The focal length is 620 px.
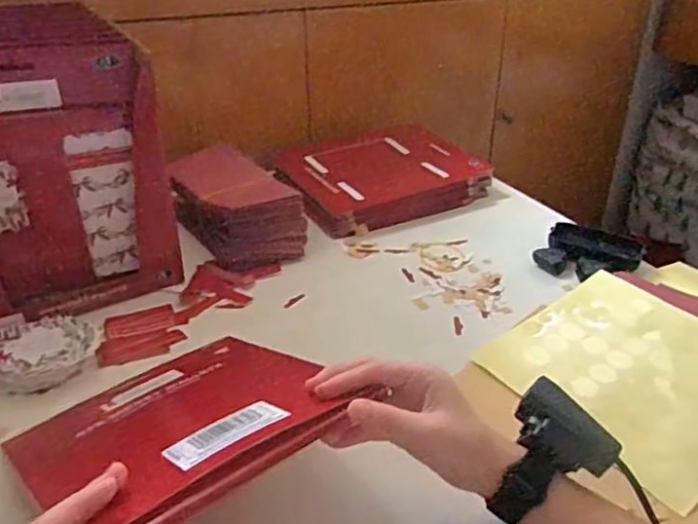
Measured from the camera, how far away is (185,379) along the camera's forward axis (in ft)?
1.663

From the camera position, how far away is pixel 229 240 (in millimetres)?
698

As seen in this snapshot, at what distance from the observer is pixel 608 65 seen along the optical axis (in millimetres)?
1379

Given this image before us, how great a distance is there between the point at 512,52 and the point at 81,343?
3.009 feet

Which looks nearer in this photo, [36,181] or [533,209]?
[36,181]

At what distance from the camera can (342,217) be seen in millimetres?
782

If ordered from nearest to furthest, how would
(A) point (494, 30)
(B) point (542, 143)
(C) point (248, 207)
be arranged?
(C) point (248, 207) < (A) point (494, 30) < (B) point (542, 143)

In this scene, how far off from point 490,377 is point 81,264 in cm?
41.2

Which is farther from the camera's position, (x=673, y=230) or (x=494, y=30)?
(x=673, y=230)

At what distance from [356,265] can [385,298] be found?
74mm

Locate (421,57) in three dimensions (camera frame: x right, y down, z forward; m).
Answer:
(0.122, -0.341, 1.029)

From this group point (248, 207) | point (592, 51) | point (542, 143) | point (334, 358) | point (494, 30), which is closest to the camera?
point (334, 358)

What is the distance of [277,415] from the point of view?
0.391m

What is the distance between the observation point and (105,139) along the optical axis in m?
0.596

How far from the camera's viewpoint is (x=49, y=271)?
61.9 cm

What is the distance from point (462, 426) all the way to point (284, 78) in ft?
2.220

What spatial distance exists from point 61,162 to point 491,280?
0.450 meters

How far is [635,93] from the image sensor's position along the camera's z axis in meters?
1.399

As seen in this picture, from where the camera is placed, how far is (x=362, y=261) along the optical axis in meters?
0.733

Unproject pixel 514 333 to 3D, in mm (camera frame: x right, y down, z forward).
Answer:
(168, 73, 613)

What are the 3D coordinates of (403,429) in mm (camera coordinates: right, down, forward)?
(35, 106, 388)

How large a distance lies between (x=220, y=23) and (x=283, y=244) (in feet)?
1.135

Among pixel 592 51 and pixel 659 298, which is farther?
pixel 592 51
